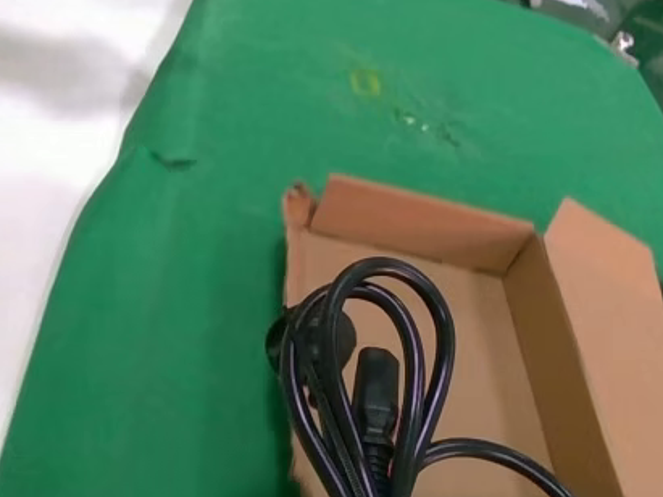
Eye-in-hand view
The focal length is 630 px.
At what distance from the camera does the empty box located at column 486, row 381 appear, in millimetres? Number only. 452
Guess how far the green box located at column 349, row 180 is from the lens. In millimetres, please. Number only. Not found
